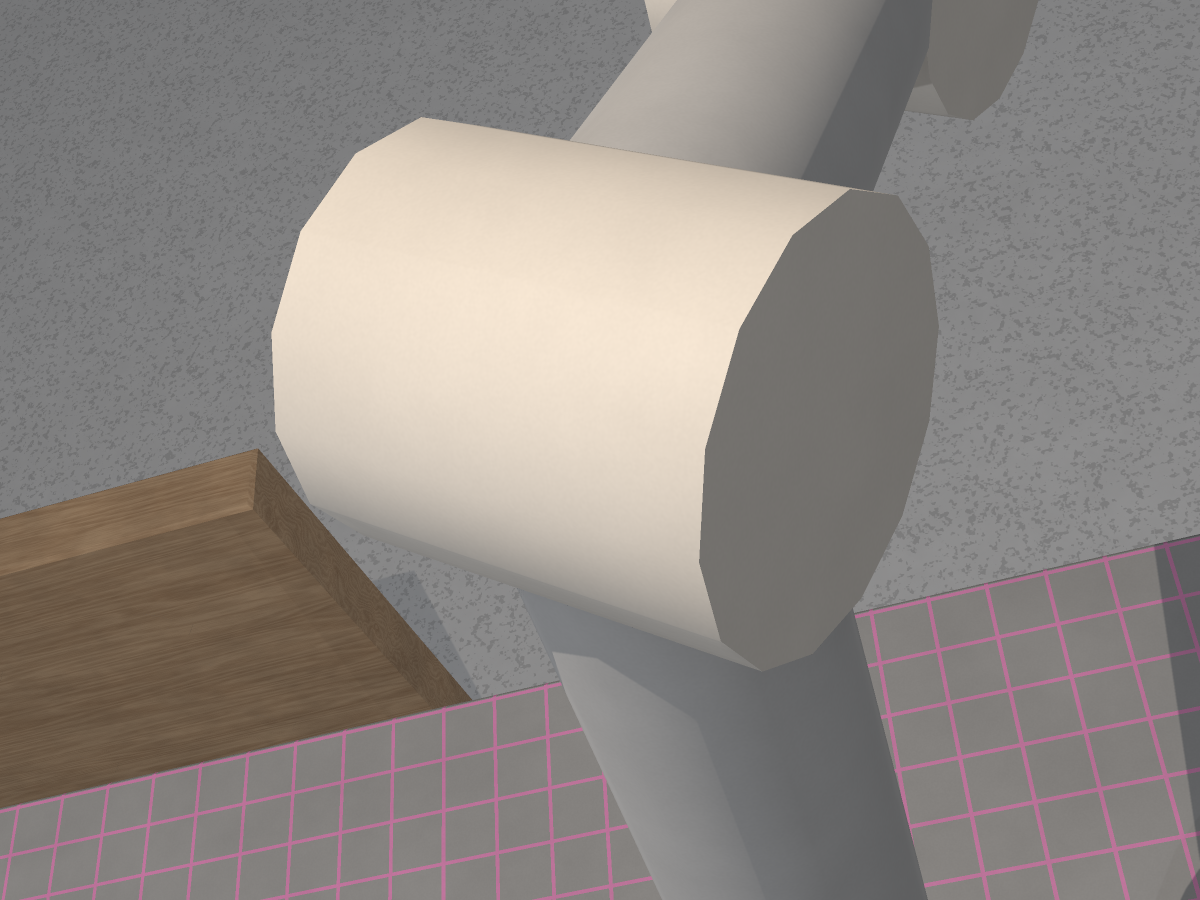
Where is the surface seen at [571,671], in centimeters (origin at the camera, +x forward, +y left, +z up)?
(34.8, 0.6, -4.4)

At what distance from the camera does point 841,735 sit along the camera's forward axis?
36.7 cm

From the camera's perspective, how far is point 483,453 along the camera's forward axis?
0.29 meters

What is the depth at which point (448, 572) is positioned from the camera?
6.964 feet

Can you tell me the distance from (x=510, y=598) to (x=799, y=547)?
5.849 feet

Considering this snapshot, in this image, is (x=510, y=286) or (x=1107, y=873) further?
(x=1107, y=873)

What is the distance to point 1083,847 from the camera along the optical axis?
2.288ft

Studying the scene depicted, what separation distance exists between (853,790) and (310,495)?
13.8 centimetres

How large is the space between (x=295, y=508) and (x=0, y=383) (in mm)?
1219

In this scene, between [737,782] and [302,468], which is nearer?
[302,468]

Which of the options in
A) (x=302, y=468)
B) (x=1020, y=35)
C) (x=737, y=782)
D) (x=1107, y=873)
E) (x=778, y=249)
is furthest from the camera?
(x=1107, y=873)

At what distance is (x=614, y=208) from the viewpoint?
28.7cm

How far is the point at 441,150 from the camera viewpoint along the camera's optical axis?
315mm

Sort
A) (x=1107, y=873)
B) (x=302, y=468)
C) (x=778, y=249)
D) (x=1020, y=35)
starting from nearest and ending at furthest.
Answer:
(x=778, y=249) → (x=302, y=468) → (x=1020, y=35) → (x=1107, y=873)

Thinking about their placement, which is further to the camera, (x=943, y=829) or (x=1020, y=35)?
(x=943, y=829)

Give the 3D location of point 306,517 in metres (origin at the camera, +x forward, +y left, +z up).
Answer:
(1.602, 0.268, -0.062)

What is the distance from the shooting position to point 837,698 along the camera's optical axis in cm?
36.2

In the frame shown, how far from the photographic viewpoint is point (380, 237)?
0.30m

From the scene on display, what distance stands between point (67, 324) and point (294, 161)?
422mm

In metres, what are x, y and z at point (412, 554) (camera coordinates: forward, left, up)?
(2.158, 0.231, -0.129)

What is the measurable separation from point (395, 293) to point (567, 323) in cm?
3.6

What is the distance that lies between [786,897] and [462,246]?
0.18 meters

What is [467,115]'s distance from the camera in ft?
8.56
